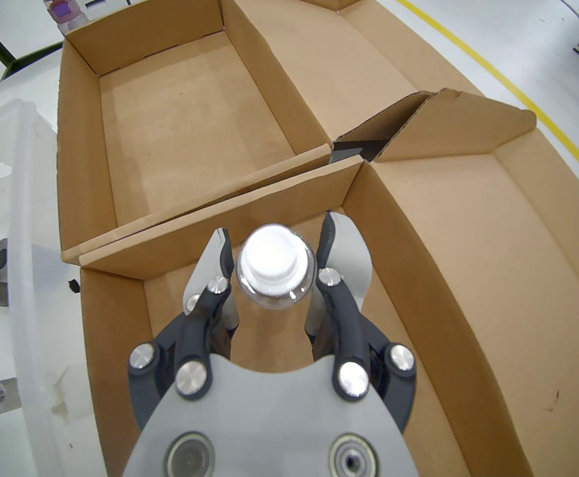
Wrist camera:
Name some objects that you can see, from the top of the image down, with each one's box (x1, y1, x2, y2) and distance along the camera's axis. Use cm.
- brown cardboard box: [58, 0, 477, 263], 27.1 cm
- brown cardboard box: [80, 90, 579, 476], 16.0 cm

